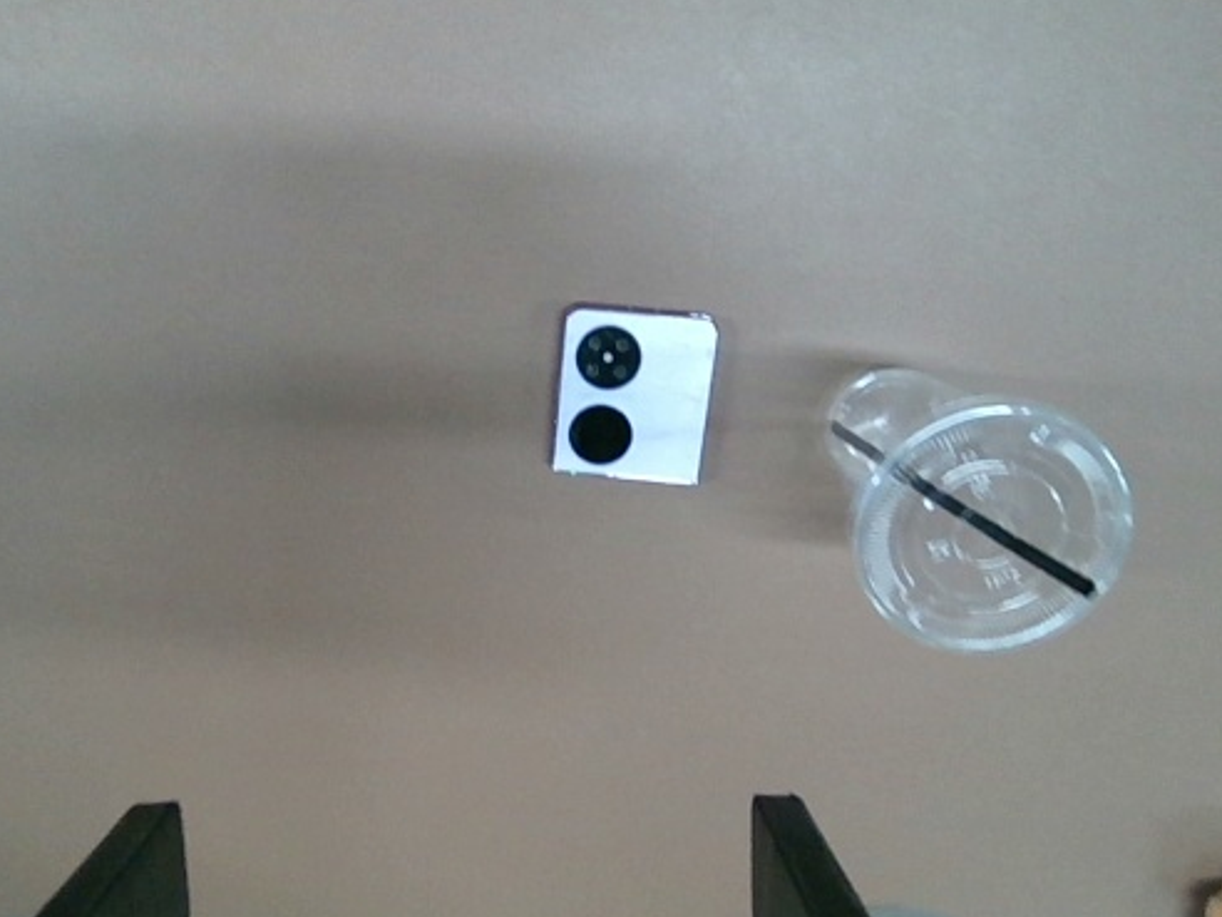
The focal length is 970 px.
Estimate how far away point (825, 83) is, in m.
0.435
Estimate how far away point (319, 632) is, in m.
0.550
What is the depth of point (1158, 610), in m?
0.501
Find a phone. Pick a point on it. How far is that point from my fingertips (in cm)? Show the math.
Where the fingertips would meet: at (469, 813), depth ≈ 16.4 cm
Phone: at (634, 396), depth ≈ 48.6 cm
Ahead = object depth - fingertip depth = 48.6 - 16.4 = 32.2 cm
Right of the fingertips ≈ 6.2 cm
Down from the fingertips ≈ -9.4 cm
Distance = √(ahead² + right² + down²) = √(32.2² + 6.2² + (-9.4)²) = 34.1 cm
